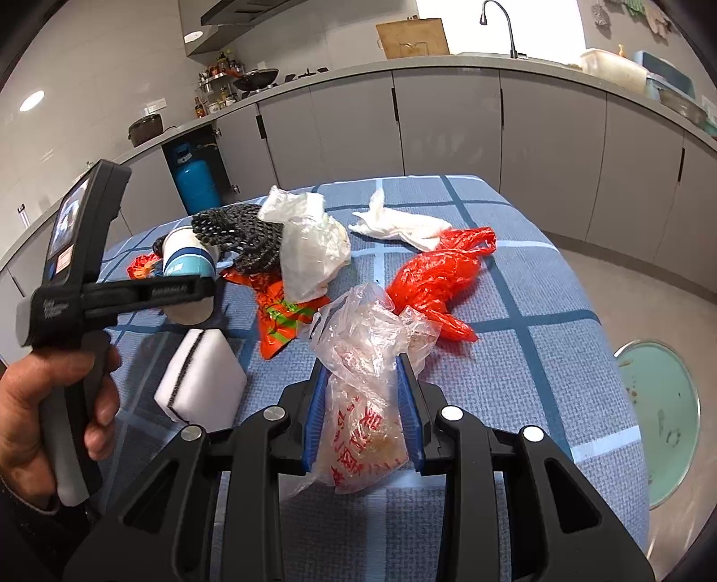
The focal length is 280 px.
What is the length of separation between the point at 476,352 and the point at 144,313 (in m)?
0.36

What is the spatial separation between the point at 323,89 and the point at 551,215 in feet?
3.75

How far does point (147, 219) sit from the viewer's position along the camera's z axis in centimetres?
123.1

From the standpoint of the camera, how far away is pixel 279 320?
205 mm

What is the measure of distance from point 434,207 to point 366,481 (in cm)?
31.5

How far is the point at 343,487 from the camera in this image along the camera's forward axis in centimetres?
9.5

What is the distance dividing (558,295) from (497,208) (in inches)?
6.50

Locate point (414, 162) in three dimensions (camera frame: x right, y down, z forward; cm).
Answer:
(23.8, -56.9, 108.5)

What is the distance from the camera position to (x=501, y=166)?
2.959 ft

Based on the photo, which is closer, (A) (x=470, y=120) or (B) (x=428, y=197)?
(B) (x=428, y=197)

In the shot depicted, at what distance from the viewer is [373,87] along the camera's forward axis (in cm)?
91.5

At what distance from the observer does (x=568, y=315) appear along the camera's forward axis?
0.560ft

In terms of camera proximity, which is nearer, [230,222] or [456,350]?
[456,350]

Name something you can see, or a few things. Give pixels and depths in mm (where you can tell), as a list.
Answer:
- white sponge block [201, 381]: 130 mm
- white tissue [398, 226]: 273 mm
- red bag [434, 281]: 181 mm
- clear bag [363, 381]

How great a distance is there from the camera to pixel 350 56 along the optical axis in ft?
4.15

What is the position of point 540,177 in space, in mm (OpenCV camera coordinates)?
(705, -454, 839)

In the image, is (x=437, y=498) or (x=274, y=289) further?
(x=274, y=289)

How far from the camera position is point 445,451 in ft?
0.21
